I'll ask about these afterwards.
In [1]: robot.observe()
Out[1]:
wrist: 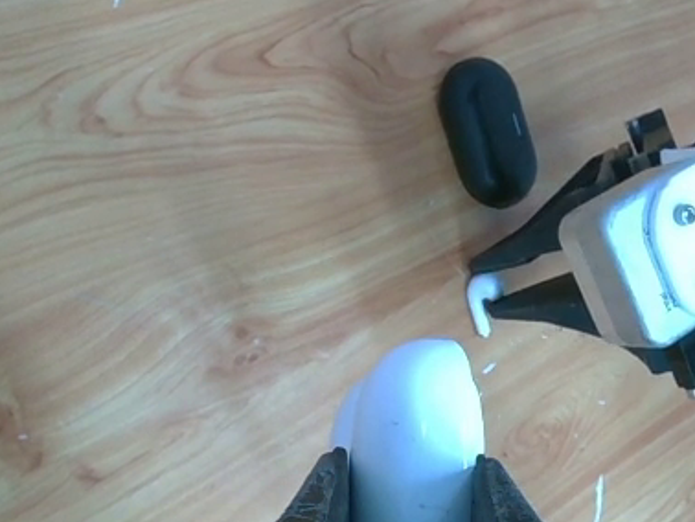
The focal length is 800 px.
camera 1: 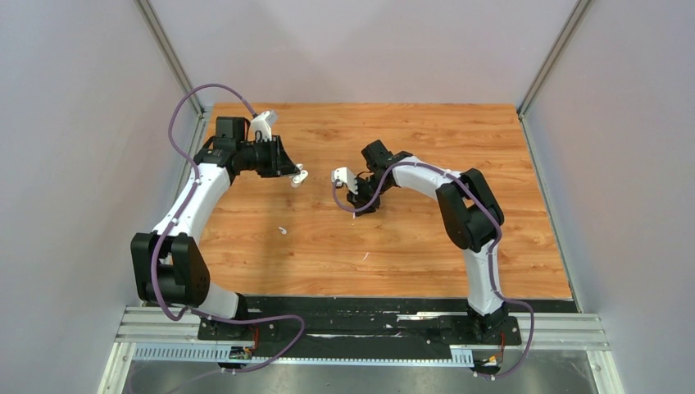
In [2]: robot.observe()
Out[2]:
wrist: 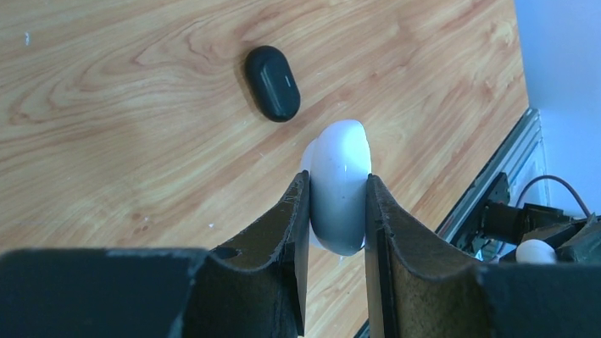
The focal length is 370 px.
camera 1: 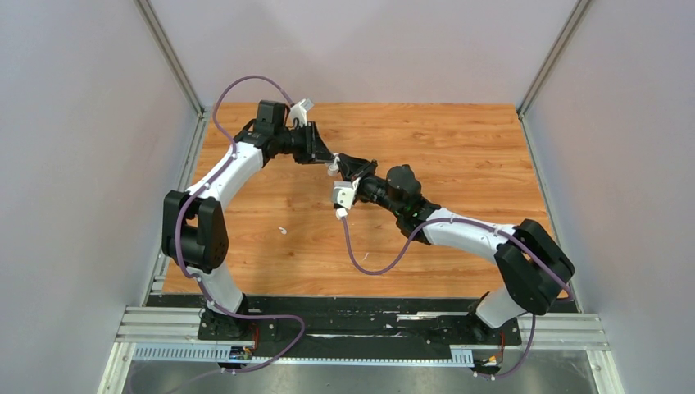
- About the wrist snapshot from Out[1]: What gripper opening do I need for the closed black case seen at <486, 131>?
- Around 3.8 cm across.
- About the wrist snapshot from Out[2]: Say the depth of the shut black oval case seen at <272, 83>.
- I'd say 30.5 cm.
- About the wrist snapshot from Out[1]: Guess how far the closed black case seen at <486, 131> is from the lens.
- About 35.3 cm.
